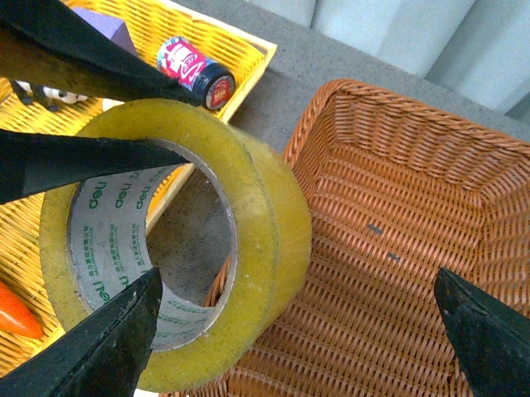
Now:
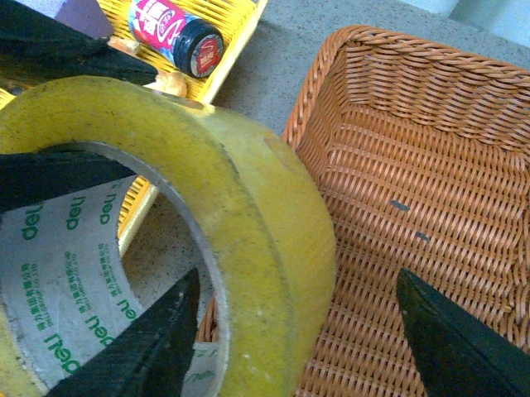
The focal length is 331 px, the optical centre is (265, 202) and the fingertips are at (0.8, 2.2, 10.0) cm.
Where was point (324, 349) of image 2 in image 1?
[285, 339]
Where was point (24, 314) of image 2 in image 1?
[81, 262]
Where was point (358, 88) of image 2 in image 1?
[345, 129]
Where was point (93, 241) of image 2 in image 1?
[130, 220]
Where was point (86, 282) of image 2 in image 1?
[121, 250]
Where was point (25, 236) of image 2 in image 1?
[90, 206]
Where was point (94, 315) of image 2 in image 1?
[125, 275]
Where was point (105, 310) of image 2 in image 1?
[133, 274]
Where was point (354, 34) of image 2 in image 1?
[342, 85]
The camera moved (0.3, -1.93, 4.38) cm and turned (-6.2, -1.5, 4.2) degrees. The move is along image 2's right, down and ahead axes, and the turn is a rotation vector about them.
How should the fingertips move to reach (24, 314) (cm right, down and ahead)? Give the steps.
In image 1: (81, 262)
Lens distortion: small
Without the rotation = (81, 262) rotated by (6.2, 1.5, -4.2) degrees = (98, 238)
Disparity in y = 238 - 314 = -76 px
Pixels from centre = 238 - 202 = 36 px
Depth = (focal length * move down - pixels from centre * move ahead) / disparity = (331 * (-1.93) - 36 * 4.38) / (-76) = (-638.83 - 157.68) / (-76) = -796.51 / (-76) = 10.5 cm
Right of the camera = (x - centre x) * depth / focal length = (24 - 265) * 10.5 / 331 = -7.6 cm
Down from the camera = (y - centre y) * depth / focal length = (314 - 202) * 10.5 / 331 = 3.6 cm
Offset = (right, down, depth) - fingertips = (-7.6, 3.6, 10.5) - (0.8, 2.2, 10.0) = (-8.4, 1.4, 0.5) cm
Between the fingers? no
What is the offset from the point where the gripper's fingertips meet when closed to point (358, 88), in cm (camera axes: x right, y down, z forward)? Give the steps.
In image 1: (345, 129)
Lens distortion: small
Without the rotation = (345, 129) rotated by (6.2, 1.5, -4.2) degrees = (350, 83)
Disparity in x = 350 - 358 = -8 px, too small to triangulate
Depth by eye: about 29.3 cm
Right of the camera: about 8.4 cm
Down from the camera: about -10.2 cm
Offset = (right, down, depth) - fingertips = (8.4, -10.2, 29.3) - (0.8, 2.2, 10.0) = (7.6, -12.4, 19.3) cm
Between the fingers? no
